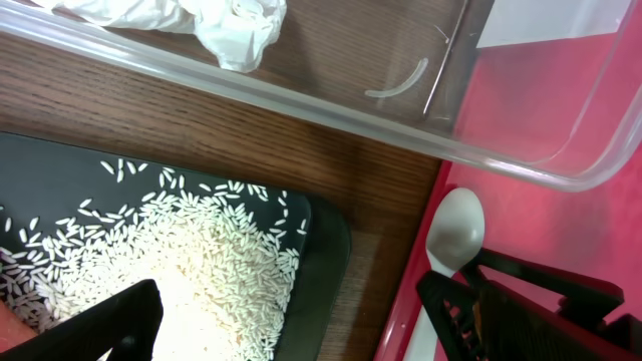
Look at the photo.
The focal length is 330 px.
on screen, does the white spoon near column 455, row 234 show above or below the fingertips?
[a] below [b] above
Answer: b
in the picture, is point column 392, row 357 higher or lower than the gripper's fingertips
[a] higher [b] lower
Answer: b
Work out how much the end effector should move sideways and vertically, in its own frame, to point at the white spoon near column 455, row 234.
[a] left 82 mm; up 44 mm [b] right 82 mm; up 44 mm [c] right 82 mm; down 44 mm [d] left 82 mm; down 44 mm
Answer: c
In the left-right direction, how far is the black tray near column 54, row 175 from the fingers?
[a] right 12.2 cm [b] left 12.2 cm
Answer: b
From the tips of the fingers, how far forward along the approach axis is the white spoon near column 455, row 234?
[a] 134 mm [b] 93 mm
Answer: b
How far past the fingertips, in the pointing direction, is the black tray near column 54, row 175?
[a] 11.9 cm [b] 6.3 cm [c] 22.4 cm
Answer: b
